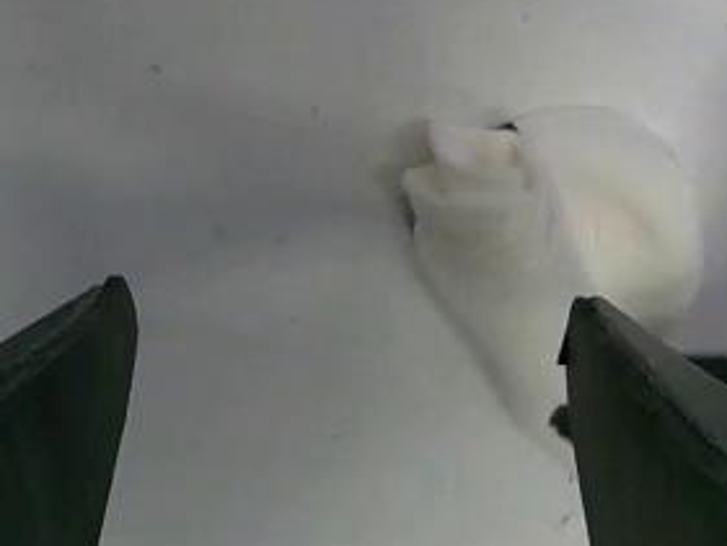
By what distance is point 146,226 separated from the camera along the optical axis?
19.9cm

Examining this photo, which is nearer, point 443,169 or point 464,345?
point 443,169

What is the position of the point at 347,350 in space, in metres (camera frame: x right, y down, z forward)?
(-0.003, 0.017, 0.233)

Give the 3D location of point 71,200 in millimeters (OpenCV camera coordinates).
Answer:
(-54, -14, 189)

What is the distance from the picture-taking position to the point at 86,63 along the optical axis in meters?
0.181

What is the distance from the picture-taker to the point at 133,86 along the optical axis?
0.186 m

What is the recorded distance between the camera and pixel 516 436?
27.1 centimetres

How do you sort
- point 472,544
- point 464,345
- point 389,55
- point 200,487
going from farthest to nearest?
point 472,544 > point 464,345 > point 200,487 > point 389,55

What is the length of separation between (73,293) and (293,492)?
0.077 metres

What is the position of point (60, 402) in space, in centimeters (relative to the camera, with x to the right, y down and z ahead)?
(-3.5, 1.5, 11.9)

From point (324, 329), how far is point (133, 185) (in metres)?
0.057

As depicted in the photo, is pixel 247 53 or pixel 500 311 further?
pixel 500 311

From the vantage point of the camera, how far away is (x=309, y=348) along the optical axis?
22.8 centimetres

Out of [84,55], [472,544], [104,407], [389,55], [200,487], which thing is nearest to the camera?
[104,407]

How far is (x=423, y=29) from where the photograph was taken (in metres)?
0.210

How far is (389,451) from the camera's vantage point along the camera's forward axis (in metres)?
0.251

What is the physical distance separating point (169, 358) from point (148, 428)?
0.016 meters

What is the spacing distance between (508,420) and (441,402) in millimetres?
24

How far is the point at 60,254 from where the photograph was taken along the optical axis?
19.3 centimetres

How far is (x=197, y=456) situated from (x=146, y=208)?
0.060 m

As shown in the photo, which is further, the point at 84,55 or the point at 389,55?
the point at 389,55

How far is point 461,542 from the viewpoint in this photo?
0.276m

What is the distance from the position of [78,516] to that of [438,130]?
0.121 metres
